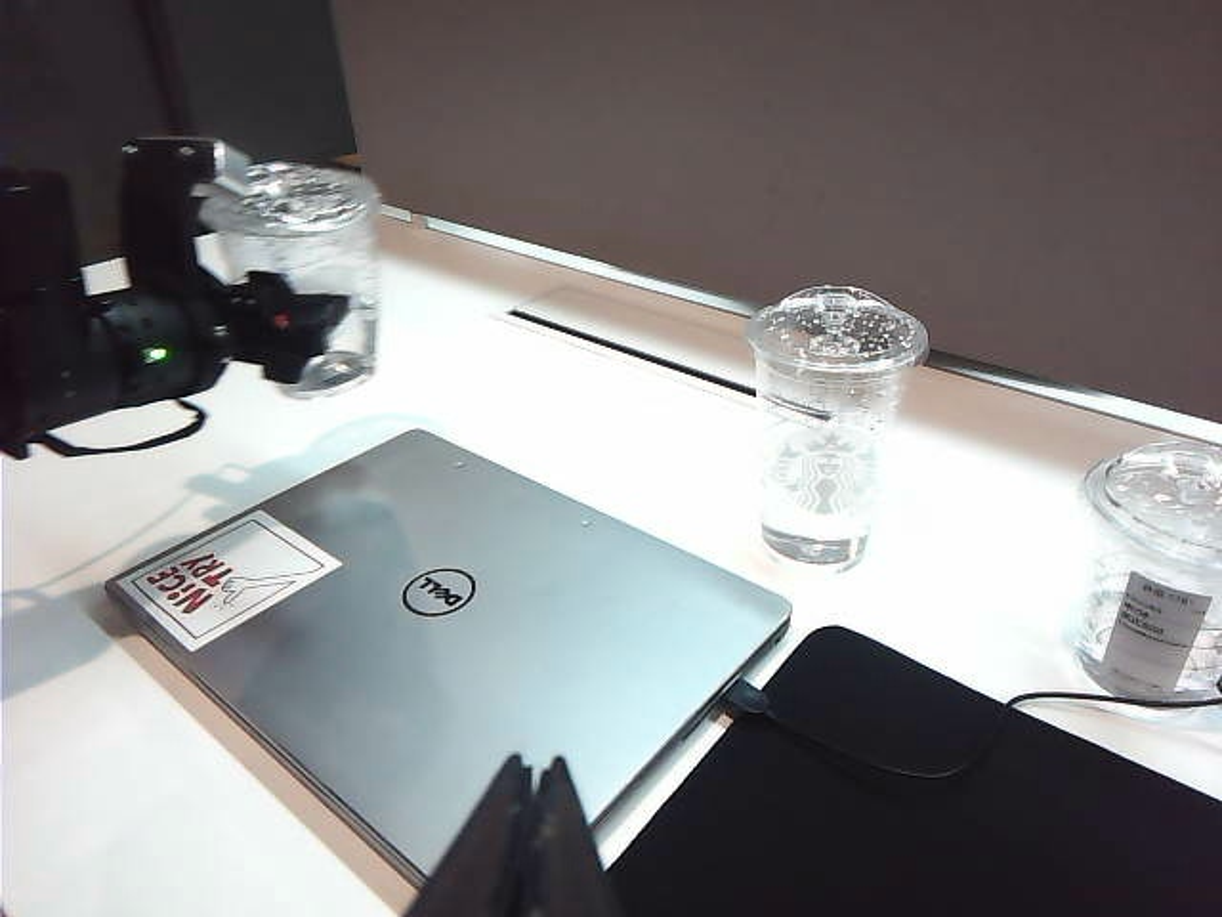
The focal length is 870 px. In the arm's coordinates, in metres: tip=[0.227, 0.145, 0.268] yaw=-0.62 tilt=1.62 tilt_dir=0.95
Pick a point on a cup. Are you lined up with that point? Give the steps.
Cup: pixel (833, 348)
Spot straight below the gripper: below the picture
Error right in the picture ≈ 0.114 m
Error up in the picture ≈ 0.364 m
Picture right, in the arm's axes = (cos(yaw), sin(yaw)) = (cos(-0.62), sin(-0.62)) = (0.814, -0.581)
Picture up, in the arm's axes = (-sin(yaw), cos(yaw)) = (0.581, 0.814)
Move = error right * picture right + error up * picture up = 0.114 * (0.814, -0.581) + 0.364 * (0.581, 0.814) = (0.304, 0.230) m
New position = tip + move = (0.227, 0.145) + (0.304, 0.230) = (0.531, 0.375) m
Distance to move = sqrt(0.304^2 + 0.230^2) = 0.381 m
Lined up (within 0.02 m)? 0.381 >= 0.02, so no
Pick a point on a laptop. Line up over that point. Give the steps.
Laptop: pixel (422, 616)
Spot straight below the gripper: below the picture
Error right in the picture ≈ -0.105 m
Error up in the picture ≈ 0.307 m
Picture right, in the arm's axes = (cos(yaw), sin(yaw)) = (cos(-0.62), sin(-0.62)) = (0.814, -0.581)
Picture up, in the arm's axes = (-sin(yaw), cos(yaw)) = (0.581, 0.814)
Move = error right * picture right + error up * picture up = -0.105 * (0.814, -0.581) + 0.307 * (0.581, 0.814) = (0.093, 0.311) m
New position = tip + move = (0.227, 0.145) + (0.093, 0.311) = (0.320, 0.456) m
Distance to move = sqrt(0.093^2 + 0.311^2) = 0.325 m
Lined up before moving (within 0.02 m)? 0.325 >= 0.02, so no
